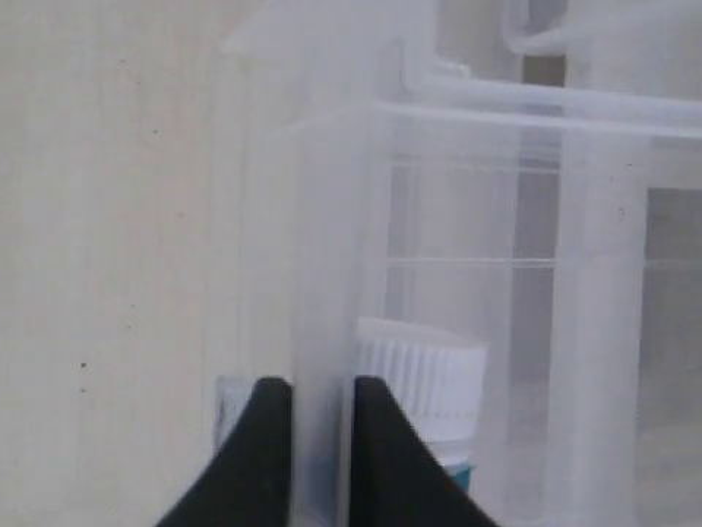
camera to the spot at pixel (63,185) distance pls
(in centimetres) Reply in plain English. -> Estimated at 29 cm.
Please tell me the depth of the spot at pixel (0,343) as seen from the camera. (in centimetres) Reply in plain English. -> Approximately 28 cm.
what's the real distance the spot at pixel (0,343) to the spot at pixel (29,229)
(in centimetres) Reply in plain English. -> Looks like 5 cm.
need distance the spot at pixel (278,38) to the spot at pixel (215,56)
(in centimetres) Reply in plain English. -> I get 3 cm.
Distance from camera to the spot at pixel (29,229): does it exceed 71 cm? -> No
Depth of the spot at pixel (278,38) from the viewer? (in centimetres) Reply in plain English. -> About 32 cm from the camera.
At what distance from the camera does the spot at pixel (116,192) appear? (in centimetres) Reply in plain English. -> The depth is 30 cm.
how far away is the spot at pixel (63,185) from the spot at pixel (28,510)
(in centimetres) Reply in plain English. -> It comes to 13 cm.
